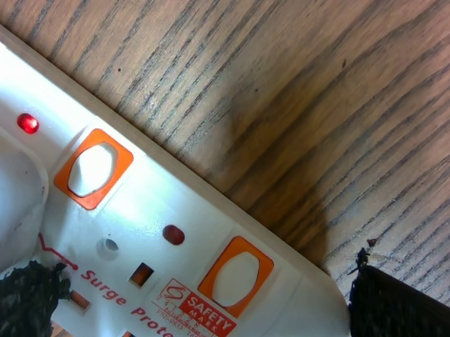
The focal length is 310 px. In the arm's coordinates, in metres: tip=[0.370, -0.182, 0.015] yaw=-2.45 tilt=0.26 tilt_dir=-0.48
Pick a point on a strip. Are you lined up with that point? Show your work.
Strip: at (142, 228)
Going straight down, the gripper lands at: (205, 283)
Error right in the image ≈ -0.019 m
Error up in the image ≈ 0.016 m
Image right, in the arm's axes = (cos(yaw), sin(yaw)) = (cos(-2.45), sin(-2.45)) = (-0.770, -0.638)
Image up, in the arm's axes = (-sin(yaw), cos(yaw)) = (0.638, -0.770)
Move = error right × image right + error up × image up = -0.019 × (-0.770, -0.638) + 0.016 × (0.638, -0.770) = (0.025, 0.000) m
New position = tip + move = (0.370, -0.182) + (0.025, 0.000) = (0.395, -0.182) m
Length of the move = √(0.025² + 0.000²) = 0.025 m
Lined up (within 0.02 m)? 0.025 ≥ 0.02, so no
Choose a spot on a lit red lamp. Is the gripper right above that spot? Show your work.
Lit red lamp: at (27, 123)
Going straight down, the gripper lands at: (205, 283)
Error right in the image ≈ -0.055 m
Error up in the image ≈ 0.048 m
Image right, in the arm's axes = (cos(yaw), sin(yaw)) = (cos(-2.45), sin(-2.45)) = (-0.770, -0.638)
Image up, in the arm's axes = (-sin(yaw), cos(yaw)) = (0.638, -0.770)
Move = error right × image right + error up × image up = -0.055 × (-0.770, -0.638) + 0.048 × (0.638, -0.770) = (0.073, -0.002) m
New position = tip + move = (0.370, -0.182) + (0.073, -0.002) = (0.443, -0.184) m
Length of the move = √(0.073² + (-0.002)²) = 0.073 m
Lined up (within 0.02 m)? 0.073 ≥ 0.02, so no
